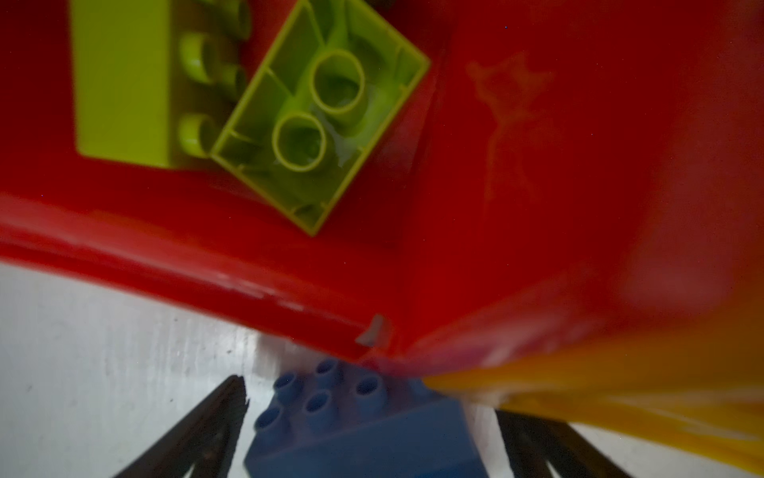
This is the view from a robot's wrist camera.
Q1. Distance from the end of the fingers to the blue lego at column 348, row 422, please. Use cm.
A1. 1.9

